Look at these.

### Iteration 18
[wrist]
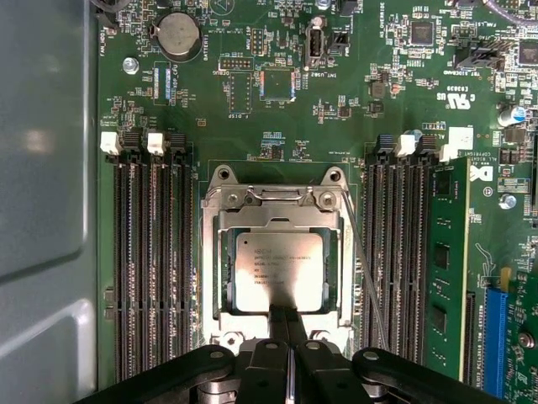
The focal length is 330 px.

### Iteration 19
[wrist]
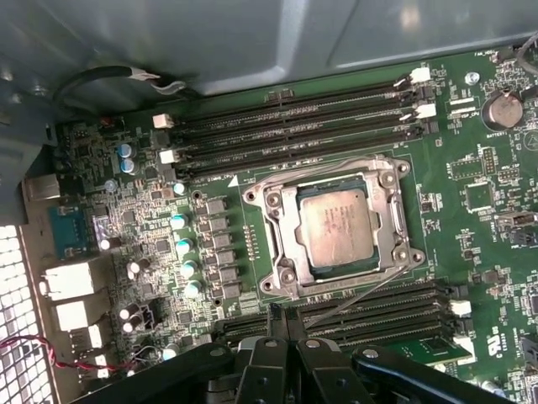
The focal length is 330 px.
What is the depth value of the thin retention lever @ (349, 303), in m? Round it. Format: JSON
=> {"value_m": 0.21}
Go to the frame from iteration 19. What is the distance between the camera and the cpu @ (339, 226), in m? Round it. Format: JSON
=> {"value_m": 0.20}
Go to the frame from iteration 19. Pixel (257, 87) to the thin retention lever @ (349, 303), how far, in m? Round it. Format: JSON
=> {"value_m": 0.14}
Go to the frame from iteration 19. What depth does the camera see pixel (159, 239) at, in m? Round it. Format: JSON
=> {"value_m": 0.21}
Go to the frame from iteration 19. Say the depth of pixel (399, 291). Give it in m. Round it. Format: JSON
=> {"value_m": 0.20}
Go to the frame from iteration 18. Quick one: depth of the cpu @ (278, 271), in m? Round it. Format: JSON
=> {"value_m": 0.16}
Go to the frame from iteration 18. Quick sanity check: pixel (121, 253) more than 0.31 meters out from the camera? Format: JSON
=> {"value": false}
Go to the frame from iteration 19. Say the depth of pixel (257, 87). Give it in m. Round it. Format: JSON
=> {"value_m": 0.20}
